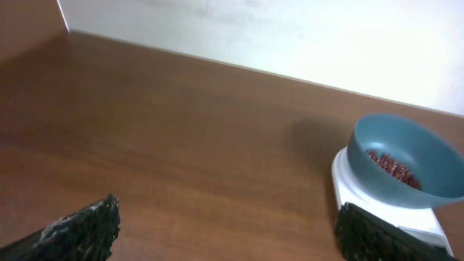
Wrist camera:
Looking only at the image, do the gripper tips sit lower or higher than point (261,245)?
higher
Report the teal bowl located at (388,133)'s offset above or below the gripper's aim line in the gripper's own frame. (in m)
down: 0.12
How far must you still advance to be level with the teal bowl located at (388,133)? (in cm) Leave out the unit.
30
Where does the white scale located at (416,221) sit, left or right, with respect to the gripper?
right
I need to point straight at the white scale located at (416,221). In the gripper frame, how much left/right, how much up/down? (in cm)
right: 28, down: 21
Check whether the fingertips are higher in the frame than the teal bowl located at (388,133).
no
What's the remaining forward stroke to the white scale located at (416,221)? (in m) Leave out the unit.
0.19
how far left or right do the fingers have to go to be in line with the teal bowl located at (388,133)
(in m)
right: 0.28
